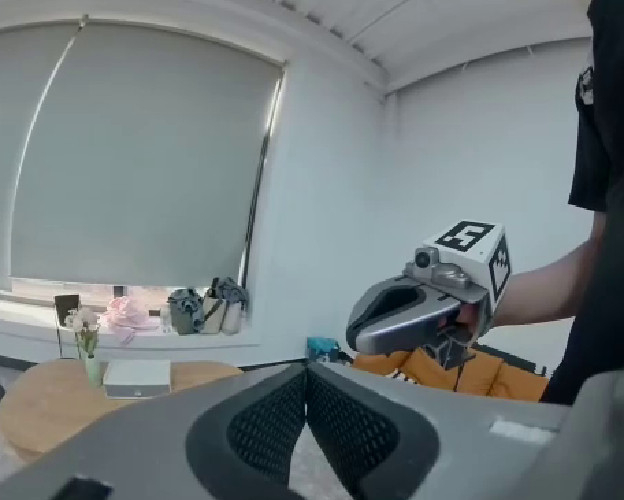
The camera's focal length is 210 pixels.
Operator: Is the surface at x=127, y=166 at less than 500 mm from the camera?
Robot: No
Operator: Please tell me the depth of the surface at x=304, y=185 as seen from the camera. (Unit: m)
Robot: 1.520 m or so.
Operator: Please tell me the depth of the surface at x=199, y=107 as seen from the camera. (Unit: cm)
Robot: Estimated at 123.5 cm.
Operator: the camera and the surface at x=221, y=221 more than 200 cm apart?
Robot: No
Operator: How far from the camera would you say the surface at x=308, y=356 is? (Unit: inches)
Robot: That's 64.1 in.
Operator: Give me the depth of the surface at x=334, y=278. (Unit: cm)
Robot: The camera is 177.7 cm from the surface at x=334, y=278.
